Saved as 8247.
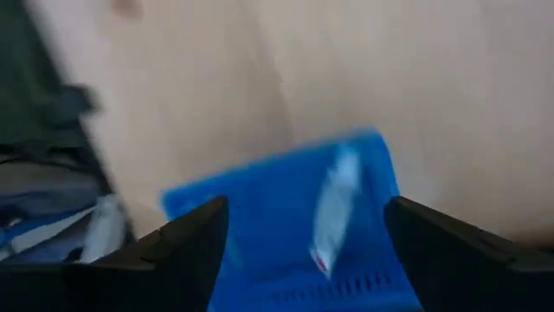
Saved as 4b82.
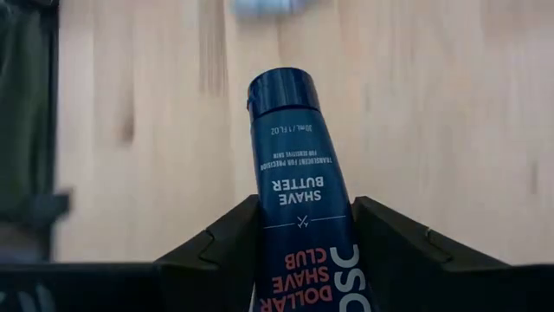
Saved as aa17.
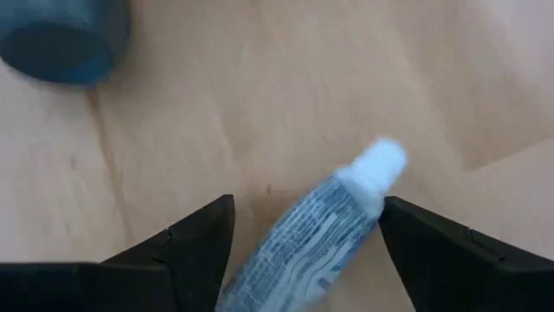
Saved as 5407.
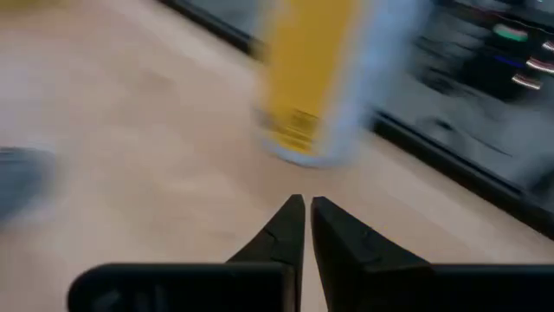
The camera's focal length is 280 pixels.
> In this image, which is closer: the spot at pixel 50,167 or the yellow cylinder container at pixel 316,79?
The yellow cylinder container at pixel 316,79
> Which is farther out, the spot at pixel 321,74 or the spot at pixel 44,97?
The spot at pixel 44,97
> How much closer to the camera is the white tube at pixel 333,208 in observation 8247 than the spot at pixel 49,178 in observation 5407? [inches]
2.0 inches
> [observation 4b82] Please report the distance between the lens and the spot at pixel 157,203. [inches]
9.5 inches
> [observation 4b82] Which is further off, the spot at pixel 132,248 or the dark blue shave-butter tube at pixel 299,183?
The spot at pixel 132,248
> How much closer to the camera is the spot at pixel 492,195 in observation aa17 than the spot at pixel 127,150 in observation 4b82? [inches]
5.5 inches
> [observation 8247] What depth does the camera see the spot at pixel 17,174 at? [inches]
11.1 inches
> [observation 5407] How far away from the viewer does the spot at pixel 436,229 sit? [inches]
10.0 inches
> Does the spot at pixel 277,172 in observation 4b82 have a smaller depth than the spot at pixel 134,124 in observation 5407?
Yep
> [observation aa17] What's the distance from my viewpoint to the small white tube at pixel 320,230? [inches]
3.7 inches
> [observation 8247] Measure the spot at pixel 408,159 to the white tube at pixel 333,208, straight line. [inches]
2.7 inches
